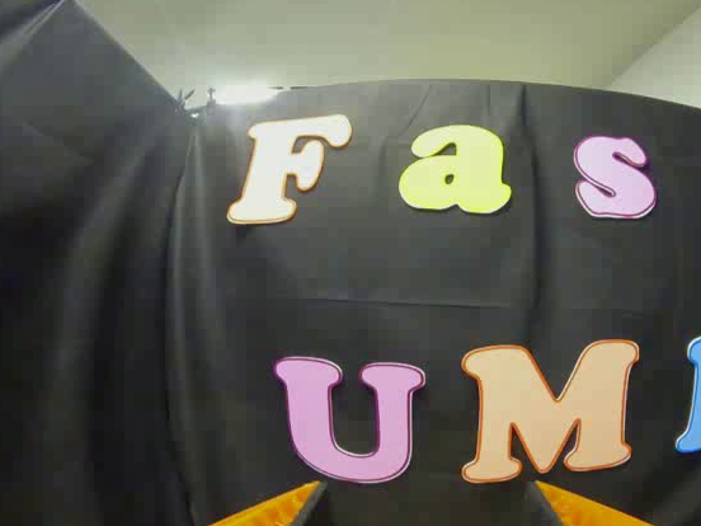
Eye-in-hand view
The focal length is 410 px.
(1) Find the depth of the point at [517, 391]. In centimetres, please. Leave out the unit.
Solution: 63.9
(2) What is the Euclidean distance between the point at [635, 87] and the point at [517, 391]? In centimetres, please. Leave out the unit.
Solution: 212.2
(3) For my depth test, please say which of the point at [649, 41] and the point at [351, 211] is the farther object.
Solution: point at [649, 41]
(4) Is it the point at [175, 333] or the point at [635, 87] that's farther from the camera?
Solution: point at [635, 87]
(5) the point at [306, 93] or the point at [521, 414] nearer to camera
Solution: point at [521, 414]
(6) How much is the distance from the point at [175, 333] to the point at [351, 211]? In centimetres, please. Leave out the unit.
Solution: 50.0
